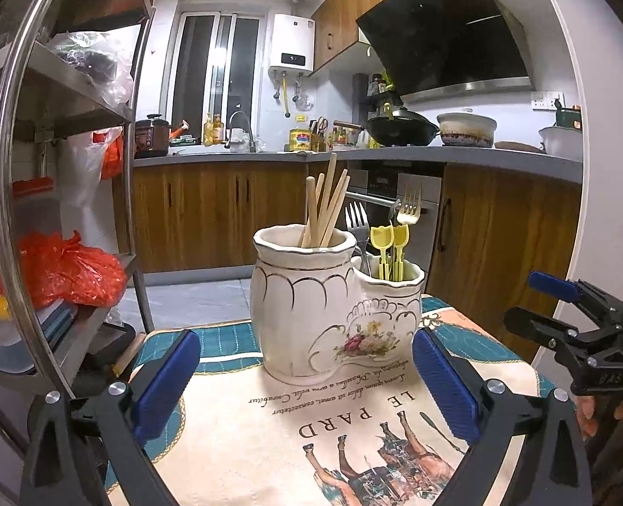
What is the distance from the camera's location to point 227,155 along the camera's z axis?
137.6cm

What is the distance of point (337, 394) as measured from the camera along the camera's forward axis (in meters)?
0.214

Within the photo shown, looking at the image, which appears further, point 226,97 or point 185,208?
point 226,97

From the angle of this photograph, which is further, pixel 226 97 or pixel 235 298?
pixel 226 97

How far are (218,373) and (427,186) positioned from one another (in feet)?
2.372

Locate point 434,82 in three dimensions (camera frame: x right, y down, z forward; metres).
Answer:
(0.654, -0.905, 1.082)

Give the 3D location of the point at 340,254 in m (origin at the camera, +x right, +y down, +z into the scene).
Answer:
(0.021, 0.001, 0.191)

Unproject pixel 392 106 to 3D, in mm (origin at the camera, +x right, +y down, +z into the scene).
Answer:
(544, -976, 1512)

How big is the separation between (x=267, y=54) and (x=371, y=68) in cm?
83.0

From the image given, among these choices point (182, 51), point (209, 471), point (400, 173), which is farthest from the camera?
point (182, 51)

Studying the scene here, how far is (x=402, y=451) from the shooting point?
0.151 m

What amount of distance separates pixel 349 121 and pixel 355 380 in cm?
203.5

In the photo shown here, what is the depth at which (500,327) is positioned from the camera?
49.6 cm

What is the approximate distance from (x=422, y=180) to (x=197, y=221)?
122.3 cm

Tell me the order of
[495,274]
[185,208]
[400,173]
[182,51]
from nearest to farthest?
[495,274] < [400,173] < [185,208] < [182,51]

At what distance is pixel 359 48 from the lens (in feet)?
4.113

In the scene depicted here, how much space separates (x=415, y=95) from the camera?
4.165ft

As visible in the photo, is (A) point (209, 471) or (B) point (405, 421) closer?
(A) point (209, 471)

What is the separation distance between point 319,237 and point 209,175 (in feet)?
4.460

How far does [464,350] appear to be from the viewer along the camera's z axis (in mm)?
270

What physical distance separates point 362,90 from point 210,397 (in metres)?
2.105

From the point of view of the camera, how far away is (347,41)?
126.0 cm

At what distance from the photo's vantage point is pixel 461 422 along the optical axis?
2.35 inches
